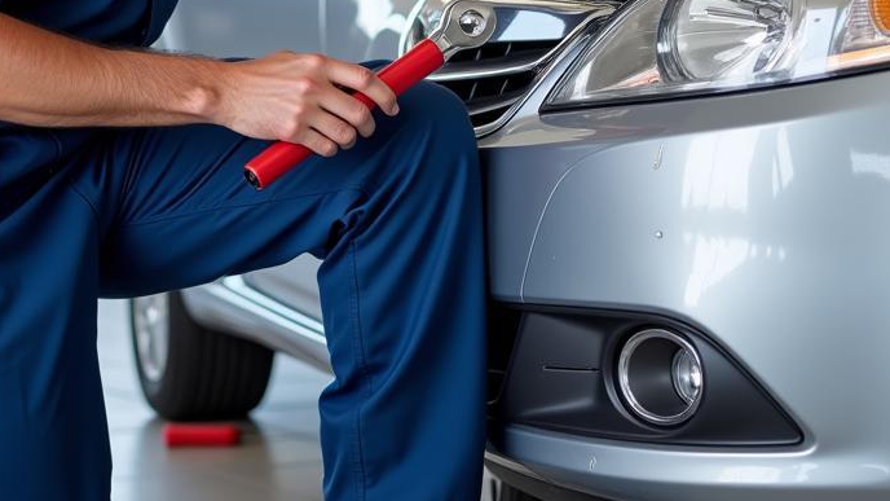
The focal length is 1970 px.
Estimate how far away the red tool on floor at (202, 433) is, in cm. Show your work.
Edges: (162, 435), (242, 434)
True span ≈ 15.4 cm
Span in pixels = √((242 − 162)² + (435 − 434)²) = 80 px
Depth = focal length × true span / span in pixels = 1970 × 15.4 / 80 = 379.2 cm
